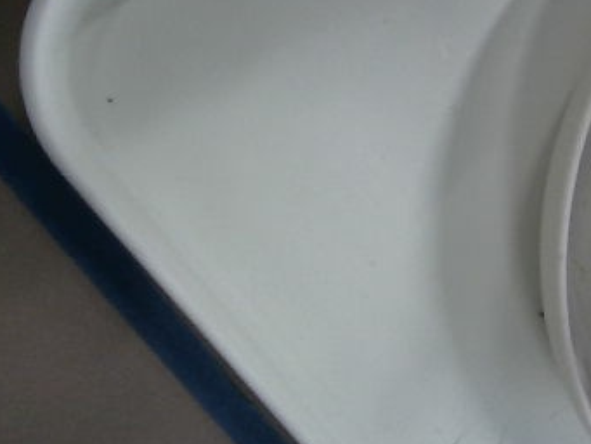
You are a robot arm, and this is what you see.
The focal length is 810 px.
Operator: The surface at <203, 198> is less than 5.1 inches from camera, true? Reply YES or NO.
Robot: NO.
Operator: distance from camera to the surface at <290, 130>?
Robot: 8.0 inches.
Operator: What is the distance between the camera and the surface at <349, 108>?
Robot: 8.2 inches.
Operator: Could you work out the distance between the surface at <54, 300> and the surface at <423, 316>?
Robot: 3.9 inches.
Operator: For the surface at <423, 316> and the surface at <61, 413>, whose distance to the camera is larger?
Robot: The surface at <423, 316>.
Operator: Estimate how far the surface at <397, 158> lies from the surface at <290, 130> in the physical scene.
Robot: 1.3 inches.
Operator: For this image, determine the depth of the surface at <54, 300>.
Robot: 7.5 inches.
